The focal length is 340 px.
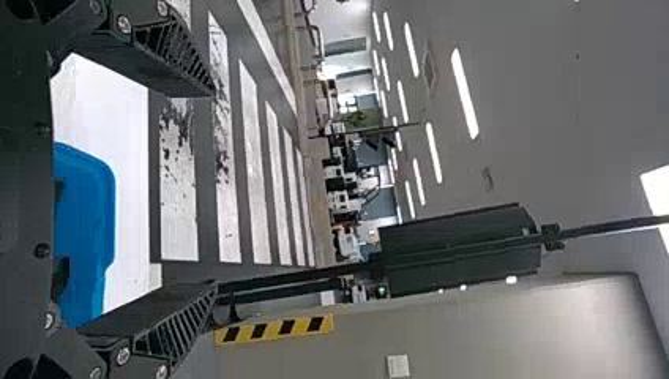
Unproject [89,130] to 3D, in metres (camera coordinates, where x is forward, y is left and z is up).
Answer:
(0.494, 0.365, 0.084)

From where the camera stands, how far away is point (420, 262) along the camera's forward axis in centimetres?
154.6

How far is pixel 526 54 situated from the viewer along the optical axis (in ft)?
9.940

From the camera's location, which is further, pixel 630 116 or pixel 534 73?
pixel 534 73

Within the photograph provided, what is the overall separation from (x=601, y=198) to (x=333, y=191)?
310.18 inches

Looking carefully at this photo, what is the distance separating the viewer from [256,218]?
3547 mm

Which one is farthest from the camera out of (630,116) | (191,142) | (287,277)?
(191,142)

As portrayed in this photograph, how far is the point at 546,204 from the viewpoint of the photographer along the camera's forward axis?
3.088m

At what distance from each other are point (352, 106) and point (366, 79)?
781 millimetres

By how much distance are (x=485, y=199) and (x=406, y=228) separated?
3.376 m

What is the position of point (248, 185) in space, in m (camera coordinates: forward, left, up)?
(3.446, 0.918, 0.023)

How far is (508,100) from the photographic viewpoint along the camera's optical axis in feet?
11.517

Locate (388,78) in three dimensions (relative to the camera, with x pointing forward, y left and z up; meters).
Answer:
(8.541, -1.222, 2.738)

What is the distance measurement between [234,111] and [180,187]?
4.765ft

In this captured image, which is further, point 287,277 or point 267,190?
point 267,190

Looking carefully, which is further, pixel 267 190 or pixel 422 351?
pixel 267 190

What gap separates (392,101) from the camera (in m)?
8.680

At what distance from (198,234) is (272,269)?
1656 millimetres

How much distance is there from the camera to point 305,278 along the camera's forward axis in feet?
5.172

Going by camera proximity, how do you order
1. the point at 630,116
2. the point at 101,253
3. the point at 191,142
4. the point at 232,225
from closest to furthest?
the point at 101,253 → the point at 630,116 → the point at 191,142 → the point at 232,225

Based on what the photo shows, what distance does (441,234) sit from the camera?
1.607 m

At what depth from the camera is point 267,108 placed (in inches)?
186.90

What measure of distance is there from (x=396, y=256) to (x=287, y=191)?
3813 mm
